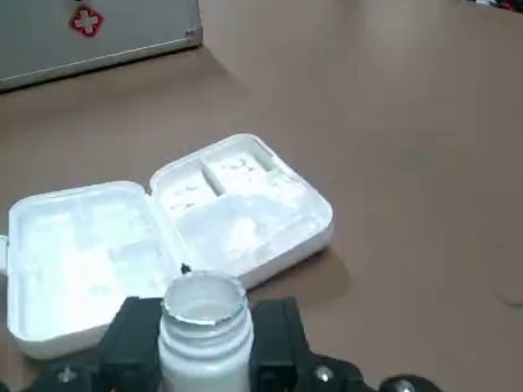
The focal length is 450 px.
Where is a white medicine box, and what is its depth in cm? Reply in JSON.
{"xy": [161, 234], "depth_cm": 23.4}
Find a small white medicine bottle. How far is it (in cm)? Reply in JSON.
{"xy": [202, 360], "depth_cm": 11.6}
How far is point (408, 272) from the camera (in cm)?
21.3
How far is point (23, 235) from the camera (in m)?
0.231
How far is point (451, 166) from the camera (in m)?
0.279
